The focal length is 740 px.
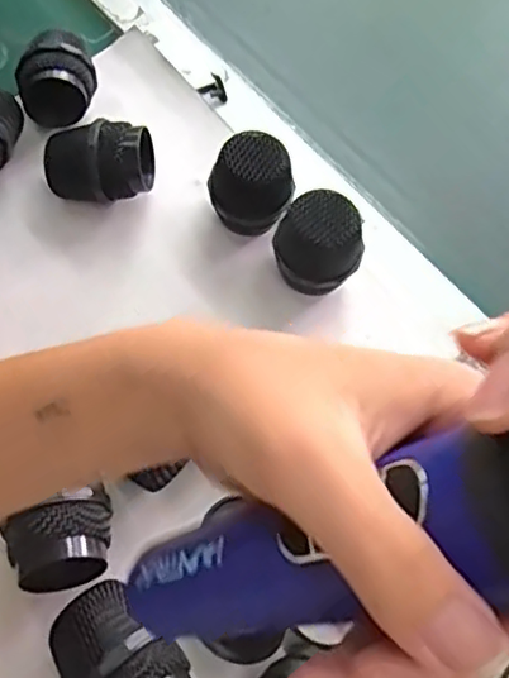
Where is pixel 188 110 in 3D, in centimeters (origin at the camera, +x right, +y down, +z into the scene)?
(-4.4, -15.2, 47.3)

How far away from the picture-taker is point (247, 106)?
482 mm

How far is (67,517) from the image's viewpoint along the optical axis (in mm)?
331

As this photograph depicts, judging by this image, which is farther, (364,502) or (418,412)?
(418,412)

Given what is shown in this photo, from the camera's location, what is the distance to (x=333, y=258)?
0.389 m

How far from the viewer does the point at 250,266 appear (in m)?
0.439

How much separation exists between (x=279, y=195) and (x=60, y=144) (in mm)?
127

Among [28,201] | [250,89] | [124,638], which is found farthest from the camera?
[250,89]

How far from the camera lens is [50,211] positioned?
0.432m

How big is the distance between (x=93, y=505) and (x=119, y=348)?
5.11 inches

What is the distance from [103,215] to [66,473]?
20.9cm

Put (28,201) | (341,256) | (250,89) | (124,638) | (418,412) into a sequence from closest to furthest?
(418,412)
(124,638)
(341,256)
(28,201)
(250,89)

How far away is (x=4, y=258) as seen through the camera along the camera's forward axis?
0.417 meters

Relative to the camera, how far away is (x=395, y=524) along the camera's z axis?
168 mm

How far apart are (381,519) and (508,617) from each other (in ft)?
0.128

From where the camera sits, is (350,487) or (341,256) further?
(341,256)

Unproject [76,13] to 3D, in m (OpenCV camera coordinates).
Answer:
(-0.131, -0.240, 0.510)

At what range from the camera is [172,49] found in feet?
1.617

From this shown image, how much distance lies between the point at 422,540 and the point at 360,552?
0.013 meters

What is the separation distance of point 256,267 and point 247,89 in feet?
0.455

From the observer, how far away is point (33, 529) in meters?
0.330

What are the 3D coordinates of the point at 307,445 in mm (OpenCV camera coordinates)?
(12, 24, 179)

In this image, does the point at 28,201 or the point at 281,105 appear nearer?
the point at 28,201
